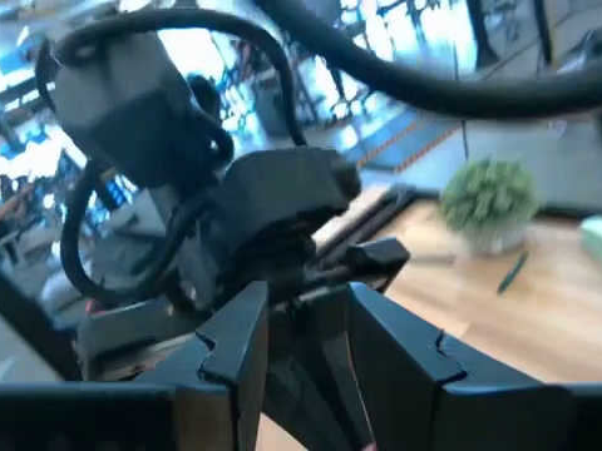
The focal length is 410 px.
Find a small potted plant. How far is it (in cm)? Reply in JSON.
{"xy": [489, 202], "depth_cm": 58.8}
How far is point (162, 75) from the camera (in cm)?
18.5
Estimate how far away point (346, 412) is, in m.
0.18
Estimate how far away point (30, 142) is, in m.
4.57
